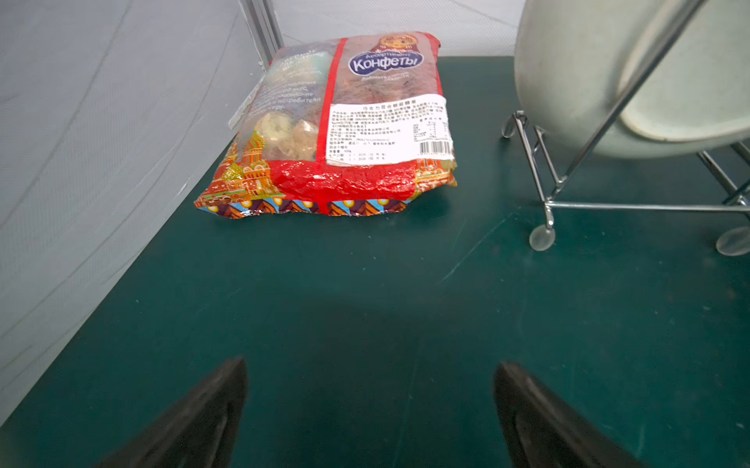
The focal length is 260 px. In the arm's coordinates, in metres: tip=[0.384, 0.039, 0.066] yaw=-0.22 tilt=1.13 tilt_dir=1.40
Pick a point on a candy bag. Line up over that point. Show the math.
Candy bag: pixel (336, 121)
Where the gripper would land: (382, 397)
Gap right in the picture ≈ -0.030 m
Gap up in the picture ≈ 0.180 m
Picture right, in the arm's axes = (cos(yaw), sin(yaw)) = (cos(-0.22), sin(-0.22)) = (0.976, -0.218)
Picture up, in the arm's axes = (-sin(yaw), cos(yaw)) = (0.218, 0.976)
Move = gap right × picture right + gap up × picture up = -0.030 × (0.976, -0.218) + 0.180 × (0.218, 0.976) = (0.010, 0.182) m
Goal = tip + move = (0.384, 0.039) + (0.010, 0.182) = (0.394, 0.221) m
Distance to move = √(0.010² + 0.182²) = 0.182 m
Lined up to begin with (within 0.02 m)? 0.182 ≥ 0.02, so no
